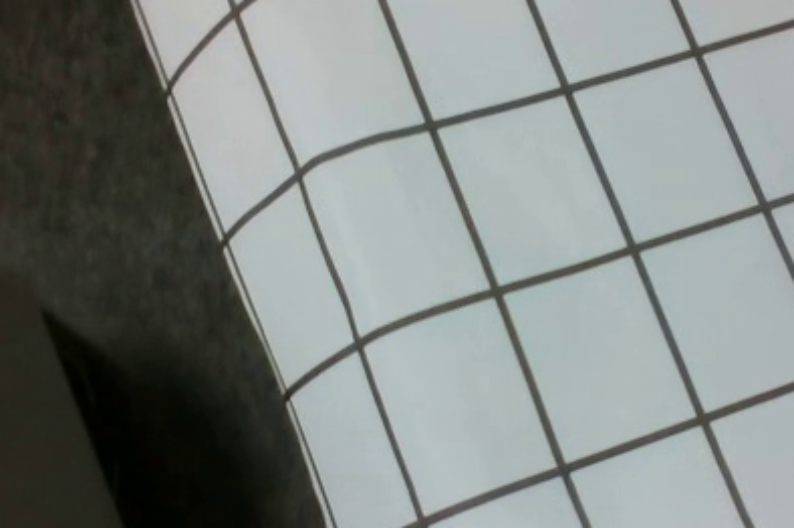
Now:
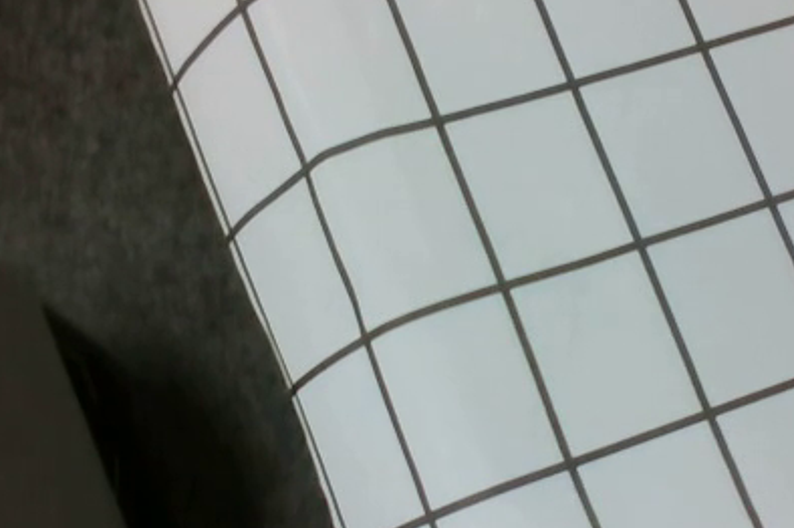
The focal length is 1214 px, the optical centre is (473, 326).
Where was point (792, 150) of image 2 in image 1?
[787, 155]
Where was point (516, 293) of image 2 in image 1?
[510, 298]
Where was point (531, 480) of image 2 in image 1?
[523, 486]
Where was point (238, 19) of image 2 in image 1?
[232, 24]
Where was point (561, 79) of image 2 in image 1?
[554, 84]
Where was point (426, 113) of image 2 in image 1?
[419, 118]
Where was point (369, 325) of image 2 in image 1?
[362, 330]
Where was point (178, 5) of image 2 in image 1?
[171, 10]
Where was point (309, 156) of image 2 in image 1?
[302, 161]
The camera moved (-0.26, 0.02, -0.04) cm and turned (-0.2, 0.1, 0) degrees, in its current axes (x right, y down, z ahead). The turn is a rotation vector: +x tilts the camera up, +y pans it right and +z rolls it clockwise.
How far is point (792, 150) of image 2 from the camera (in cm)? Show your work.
Match in image 1: (787, 155)
Lens distortion: small
With the camera's turn undone = (787, 155) rotated by (0.2, -0.1, 0) degrees = (785, 151)
Shift in x = 785 - 792 = -7 px, too small to triangulate
Estimated depth ≈ 34.8 cm
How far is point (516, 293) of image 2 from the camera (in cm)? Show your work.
Match in image 1: (510, 298)
Lens distortion: small
With the camera's turn undone = (510, 298) rotated by (0.2, -0.1, 0) degrees = (508, 294)
Shift in x = 508 - 516 = -8 px, too small to triangulate
Estimated depth ≈ 32.6 cm
